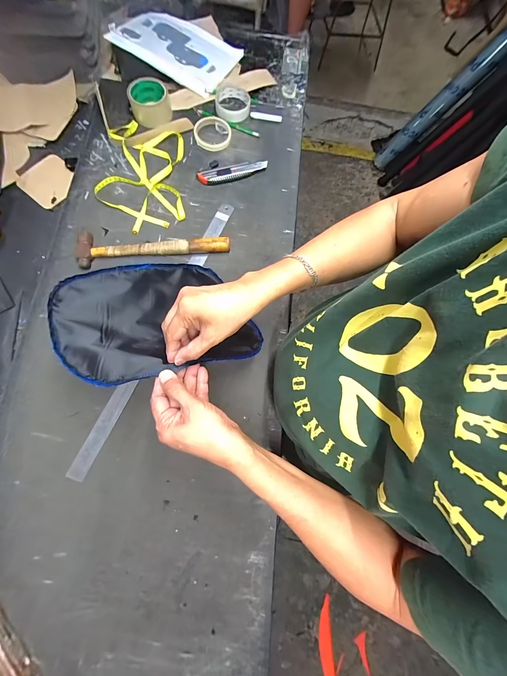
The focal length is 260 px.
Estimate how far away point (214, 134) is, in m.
0.620
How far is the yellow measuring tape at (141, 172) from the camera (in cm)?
59.1
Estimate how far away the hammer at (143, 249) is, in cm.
54.4
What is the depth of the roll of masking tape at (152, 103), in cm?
61.2
